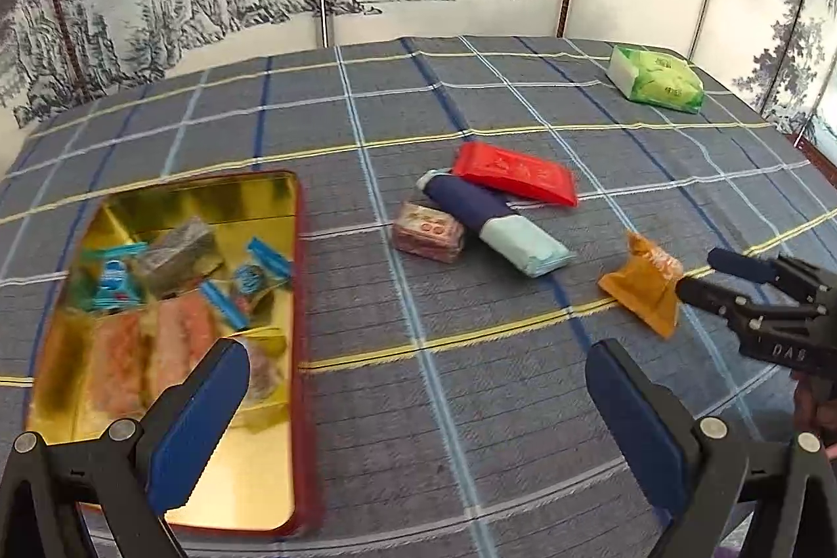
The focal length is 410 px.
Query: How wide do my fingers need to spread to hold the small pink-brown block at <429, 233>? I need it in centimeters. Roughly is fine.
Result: Around 3 cm across.
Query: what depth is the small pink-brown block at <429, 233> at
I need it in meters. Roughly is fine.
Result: Roughly 0.28 m from the viewpoint.
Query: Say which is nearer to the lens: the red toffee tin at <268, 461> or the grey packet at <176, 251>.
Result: The nearer one is the red toffee tin.
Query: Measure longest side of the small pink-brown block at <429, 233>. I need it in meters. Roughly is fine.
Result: close to 0.05 m
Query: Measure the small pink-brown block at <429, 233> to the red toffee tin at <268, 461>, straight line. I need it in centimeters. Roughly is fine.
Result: Straight line: 18 cm.
